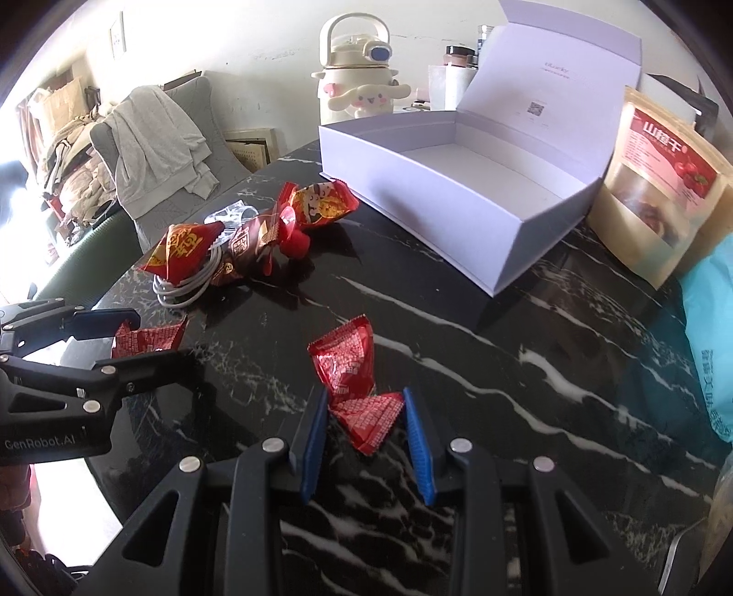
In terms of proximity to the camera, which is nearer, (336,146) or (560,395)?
(560,395)

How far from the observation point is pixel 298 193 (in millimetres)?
192

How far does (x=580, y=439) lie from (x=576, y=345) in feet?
0.212

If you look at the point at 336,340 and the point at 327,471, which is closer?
the point at 327,471

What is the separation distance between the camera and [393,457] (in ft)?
0.382

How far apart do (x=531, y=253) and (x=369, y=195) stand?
143 mm

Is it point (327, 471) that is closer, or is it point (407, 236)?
point (327, 471)

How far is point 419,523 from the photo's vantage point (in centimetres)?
9.7

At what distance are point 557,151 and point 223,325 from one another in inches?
15.00

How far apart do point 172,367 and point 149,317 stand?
0.279 ft

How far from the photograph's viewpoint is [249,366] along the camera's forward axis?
146 millimetres

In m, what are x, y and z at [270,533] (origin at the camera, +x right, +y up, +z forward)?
(-0.020, -0.045, 0.044)

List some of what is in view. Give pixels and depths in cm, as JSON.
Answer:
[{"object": "folded red packet", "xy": [355, 385], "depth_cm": 11.8}]

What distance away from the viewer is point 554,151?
23.4 centimetres

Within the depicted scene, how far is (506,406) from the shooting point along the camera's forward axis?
128 millimetres

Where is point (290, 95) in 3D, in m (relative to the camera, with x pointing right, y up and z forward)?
(-0.220, 0.661, 0.627)

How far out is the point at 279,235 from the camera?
0.166 metres

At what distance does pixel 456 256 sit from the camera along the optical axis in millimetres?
183
